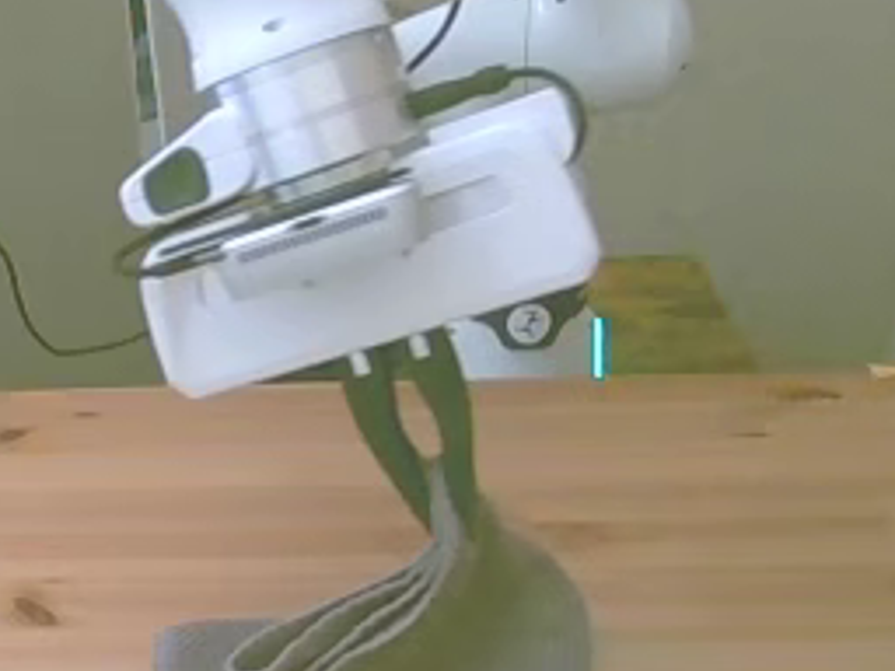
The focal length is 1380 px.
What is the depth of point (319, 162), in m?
0.557
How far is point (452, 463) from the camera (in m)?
0.622
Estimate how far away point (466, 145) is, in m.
0.568
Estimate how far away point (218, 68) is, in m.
0.559
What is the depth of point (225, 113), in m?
0.565
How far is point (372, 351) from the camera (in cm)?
61.5
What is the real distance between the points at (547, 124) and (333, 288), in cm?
11.3
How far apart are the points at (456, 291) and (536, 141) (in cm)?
7.0
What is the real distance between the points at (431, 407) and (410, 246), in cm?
7.4
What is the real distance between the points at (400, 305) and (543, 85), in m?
0.108
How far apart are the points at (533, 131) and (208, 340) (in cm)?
16.8
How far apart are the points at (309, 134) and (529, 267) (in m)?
0.108
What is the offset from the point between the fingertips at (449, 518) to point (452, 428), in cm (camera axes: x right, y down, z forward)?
-0.1, -4.1, -2.6
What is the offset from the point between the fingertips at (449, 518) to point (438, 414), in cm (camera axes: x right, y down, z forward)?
-0.7, -4.8, -2.7
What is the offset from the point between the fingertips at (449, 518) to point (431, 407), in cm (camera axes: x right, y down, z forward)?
-1.0, -5.1, -2.8
